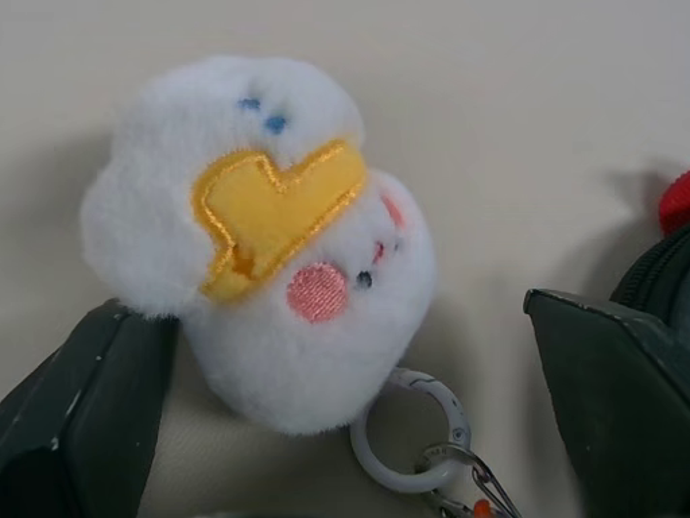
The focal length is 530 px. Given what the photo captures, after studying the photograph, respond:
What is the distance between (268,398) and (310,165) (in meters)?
0.037

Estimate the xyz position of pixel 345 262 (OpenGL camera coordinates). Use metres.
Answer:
(0.000, -0.001, -0.085)

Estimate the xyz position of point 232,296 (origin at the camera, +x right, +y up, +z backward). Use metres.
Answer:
(-0.017, -0.006, -0.080)

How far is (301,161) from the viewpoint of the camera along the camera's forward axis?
0.083 metres

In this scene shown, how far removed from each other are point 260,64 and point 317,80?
0.010 metres

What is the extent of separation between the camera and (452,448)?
103 millimetres

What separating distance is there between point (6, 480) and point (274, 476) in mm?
52

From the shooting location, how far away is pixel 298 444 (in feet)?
0.330

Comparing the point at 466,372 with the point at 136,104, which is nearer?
the point at 136,104

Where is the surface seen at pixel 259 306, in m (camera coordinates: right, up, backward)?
(-0.013, -0.007, -0.080)

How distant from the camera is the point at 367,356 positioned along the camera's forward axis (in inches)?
3.41

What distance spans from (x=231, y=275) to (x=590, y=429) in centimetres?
5.9

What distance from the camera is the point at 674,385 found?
6.7 centimetres

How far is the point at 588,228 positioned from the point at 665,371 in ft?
0.270

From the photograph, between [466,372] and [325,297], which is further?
[466,372]

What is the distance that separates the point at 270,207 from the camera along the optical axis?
0.080m

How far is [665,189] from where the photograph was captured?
161 millimetres

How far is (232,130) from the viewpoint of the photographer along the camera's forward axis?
3.21 inches

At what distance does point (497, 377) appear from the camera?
11.2 centimetres

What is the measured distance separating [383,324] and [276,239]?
0.89 inches
